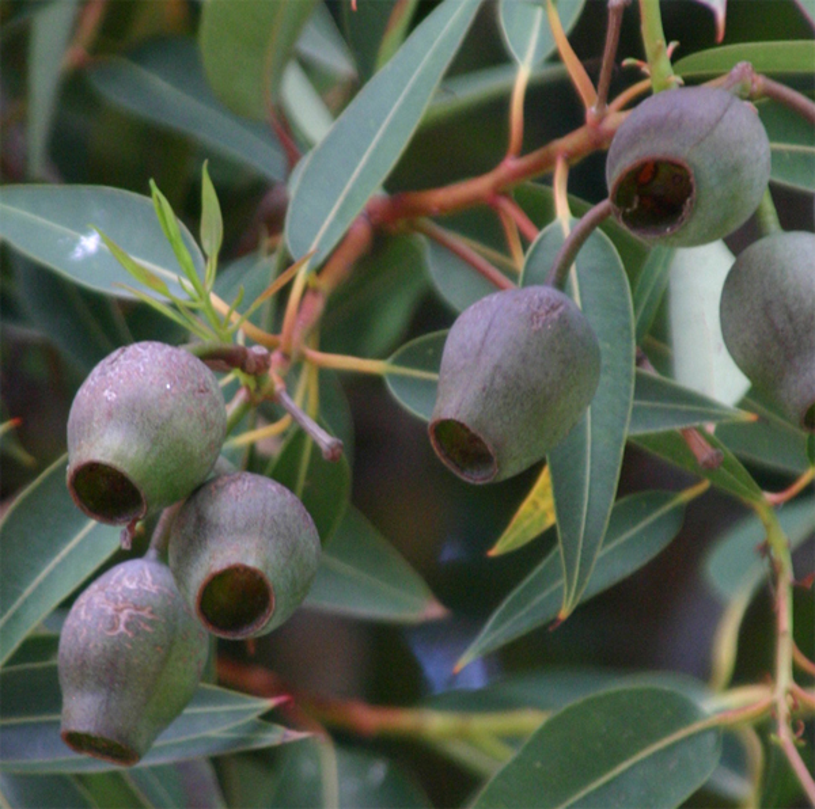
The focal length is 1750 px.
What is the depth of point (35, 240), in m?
0.330
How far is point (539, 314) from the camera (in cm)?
25.6
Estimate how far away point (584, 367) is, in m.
0.255
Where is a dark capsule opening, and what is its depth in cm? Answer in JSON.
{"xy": [654, 197], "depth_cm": 26.3}
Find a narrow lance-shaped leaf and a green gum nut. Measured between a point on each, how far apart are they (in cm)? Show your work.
Narrow lance-shaped leaf: at (606, 411), depth ≈ 28.2 cm
Green gum nut: at (127, 661), depth ≈ 26.0 cm
Difference in the image plane ≈ 8.3 cm
Depth difference = 28.2 − 26.0 = 2.2 cm
Distance = √(difference in the image plane² + depth difference²) = √(8.3² + 2.2²) = 8.6 cm
